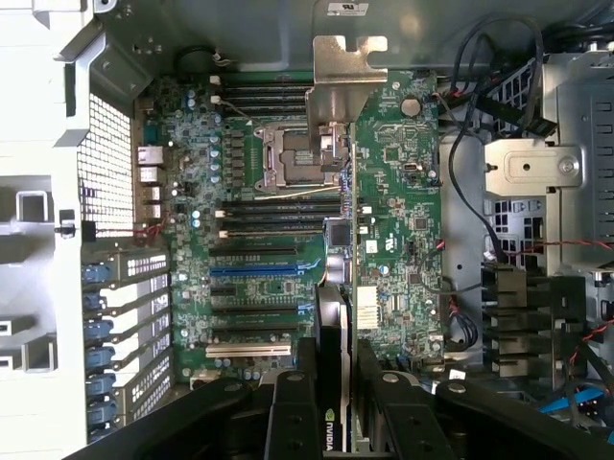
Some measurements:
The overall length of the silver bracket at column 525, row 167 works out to 0.08 m.
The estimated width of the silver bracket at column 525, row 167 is 0.05 m.
